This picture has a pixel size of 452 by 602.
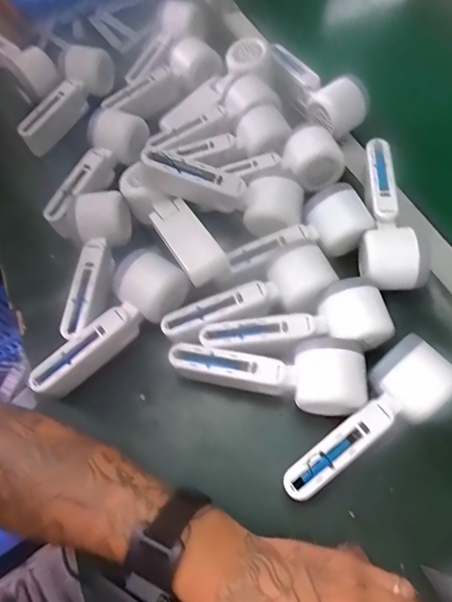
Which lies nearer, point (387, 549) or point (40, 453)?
point (40, 453)

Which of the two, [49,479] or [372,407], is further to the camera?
[372,407]

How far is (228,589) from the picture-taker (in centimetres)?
24.9

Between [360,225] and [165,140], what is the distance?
0.24 metres

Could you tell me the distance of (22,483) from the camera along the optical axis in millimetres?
296

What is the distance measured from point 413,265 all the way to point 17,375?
904 mm

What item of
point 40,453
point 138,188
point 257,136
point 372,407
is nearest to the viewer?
point 40,453

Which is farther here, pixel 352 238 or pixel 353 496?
pixel 352 238

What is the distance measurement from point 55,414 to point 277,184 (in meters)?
0.30

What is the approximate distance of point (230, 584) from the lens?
0.822ft

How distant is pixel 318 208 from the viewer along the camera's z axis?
403mm

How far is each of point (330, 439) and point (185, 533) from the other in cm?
12.9

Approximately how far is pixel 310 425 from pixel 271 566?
12.9 centimetres

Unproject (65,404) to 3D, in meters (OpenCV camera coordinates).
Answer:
(-0.149, 0.097, 0.385)

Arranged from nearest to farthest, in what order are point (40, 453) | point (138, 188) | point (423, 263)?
point (40, 453) → point (423, 263) → point (138, 188)

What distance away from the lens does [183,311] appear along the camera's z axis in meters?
0.38

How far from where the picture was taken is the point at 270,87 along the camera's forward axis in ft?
1.63

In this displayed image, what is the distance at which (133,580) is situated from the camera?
0.28 meters

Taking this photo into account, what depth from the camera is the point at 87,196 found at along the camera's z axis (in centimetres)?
42.6

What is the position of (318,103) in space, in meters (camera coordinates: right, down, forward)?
(0.107, -0.226, 0.473)

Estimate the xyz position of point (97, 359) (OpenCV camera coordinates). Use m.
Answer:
(-0.121, 0.055, 0.387)

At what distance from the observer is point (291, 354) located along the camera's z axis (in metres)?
0.36

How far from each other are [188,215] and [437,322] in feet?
0.86
